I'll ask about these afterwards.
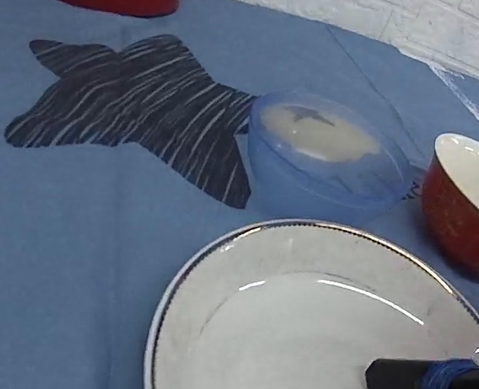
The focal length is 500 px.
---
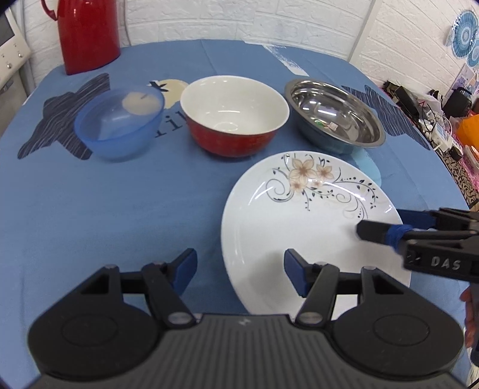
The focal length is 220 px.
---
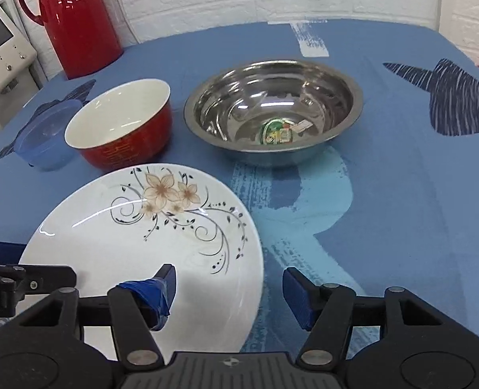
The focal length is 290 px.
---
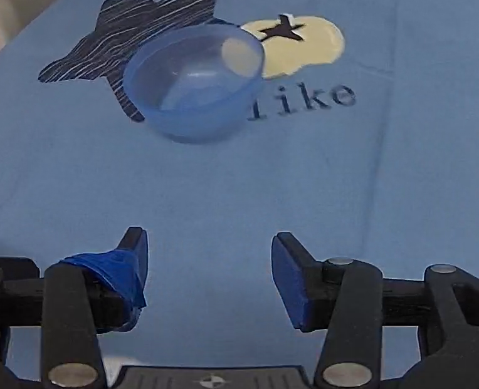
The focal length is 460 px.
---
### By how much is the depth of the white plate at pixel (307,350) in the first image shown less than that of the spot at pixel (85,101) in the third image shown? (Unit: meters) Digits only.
0.207

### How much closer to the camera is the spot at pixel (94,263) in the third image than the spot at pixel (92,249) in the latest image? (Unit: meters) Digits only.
0.084

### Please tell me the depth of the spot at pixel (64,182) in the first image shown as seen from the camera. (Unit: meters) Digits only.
0.258

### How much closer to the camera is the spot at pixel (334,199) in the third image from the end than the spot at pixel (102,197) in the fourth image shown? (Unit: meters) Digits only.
0.093

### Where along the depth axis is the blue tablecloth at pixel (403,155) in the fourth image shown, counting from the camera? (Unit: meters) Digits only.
0.295

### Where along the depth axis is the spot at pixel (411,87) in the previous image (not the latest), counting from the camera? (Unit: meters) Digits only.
0.299

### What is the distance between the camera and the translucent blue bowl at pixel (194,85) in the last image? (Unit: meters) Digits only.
0.372

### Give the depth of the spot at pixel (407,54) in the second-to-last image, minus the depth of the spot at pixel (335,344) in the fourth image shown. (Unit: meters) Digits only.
0.292

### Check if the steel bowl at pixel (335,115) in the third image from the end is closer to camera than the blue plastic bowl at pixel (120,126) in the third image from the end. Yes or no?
no

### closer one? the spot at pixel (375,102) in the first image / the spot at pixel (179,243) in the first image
spot at pixel (179,243) in the first image

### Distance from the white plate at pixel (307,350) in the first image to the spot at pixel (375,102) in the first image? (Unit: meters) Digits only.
0.325

